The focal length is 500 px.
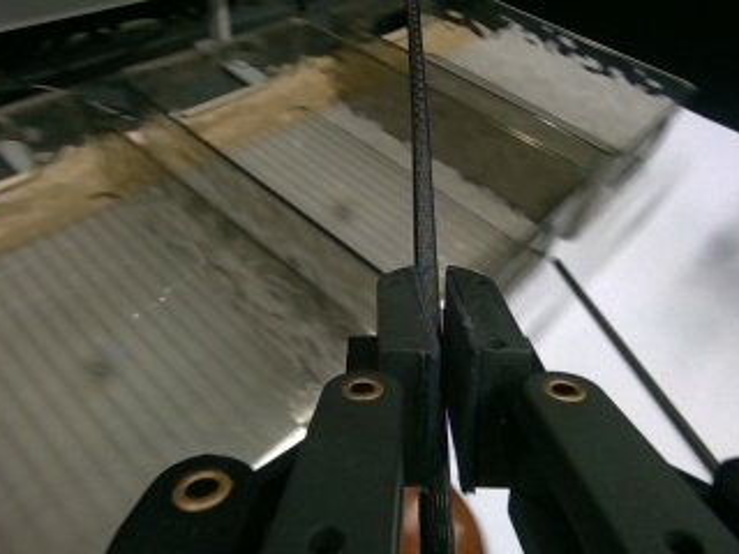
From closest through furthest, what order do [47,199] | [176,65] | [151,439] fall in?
[151,439]
[47,199]
[176,65]

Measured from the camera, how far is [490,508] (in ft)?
0.785

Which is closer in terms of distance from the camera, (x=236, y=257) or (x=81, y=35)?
(x=236, y=257)

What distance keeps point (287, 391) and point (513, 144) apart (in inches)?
8.09

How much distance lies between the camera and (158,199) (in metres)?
0.298

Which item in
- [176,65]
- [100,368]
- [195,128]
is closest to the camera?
[100,368]

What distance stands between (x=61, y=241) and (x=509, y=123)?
0.303 metres

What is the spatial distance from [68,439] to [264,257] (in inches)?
5.03

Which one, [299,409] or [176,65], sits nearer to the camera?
[299,409]

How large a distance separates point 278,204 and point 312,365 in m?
0.086

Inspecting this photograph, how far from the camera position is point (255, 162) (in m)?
0.392

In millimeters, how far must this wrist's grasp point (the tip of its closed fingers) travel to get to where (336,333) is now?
117

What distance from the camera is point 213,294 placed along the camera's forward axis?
302 millimetres

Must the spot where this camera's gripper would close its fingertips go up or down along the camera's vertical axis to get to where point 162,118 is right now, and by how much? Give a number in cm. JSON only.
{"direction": "up", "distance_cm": 10.1}

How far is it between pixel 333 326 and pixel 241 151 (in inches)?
9.02

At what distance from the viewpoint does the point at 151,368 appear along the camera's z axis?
0.882 feet

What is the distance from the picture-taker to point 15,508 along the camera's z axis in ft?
0.726

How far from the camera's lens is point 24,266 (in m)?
0.304

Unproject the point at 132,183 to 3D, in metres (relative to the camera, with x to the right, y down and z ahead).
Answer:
(-0.150, -0.059, 0.322)

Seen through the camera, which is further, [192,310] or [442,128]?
[442,128]

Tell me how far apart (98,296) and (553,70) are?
0.417 meters

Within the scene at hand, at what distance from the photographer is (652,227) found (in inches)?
15.13

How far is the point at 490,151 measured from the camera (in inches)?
13.13

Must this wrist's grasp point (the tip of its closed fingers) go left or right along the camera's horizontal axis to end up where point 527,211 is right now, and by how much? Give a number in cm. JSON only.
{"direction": "right", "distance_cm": 9.4}

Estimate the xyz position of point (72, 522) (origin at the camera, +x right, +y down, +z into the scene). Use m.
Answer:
(-0.128, 0.106, 0.219)

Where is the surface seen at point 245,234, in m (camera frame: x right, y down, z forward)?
(-0.059, -0.020, 0.242)

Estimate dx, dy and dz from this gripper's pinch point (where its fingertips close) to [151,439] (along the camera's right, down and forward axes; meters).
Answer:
(-0.119, 0.071, 0.132)
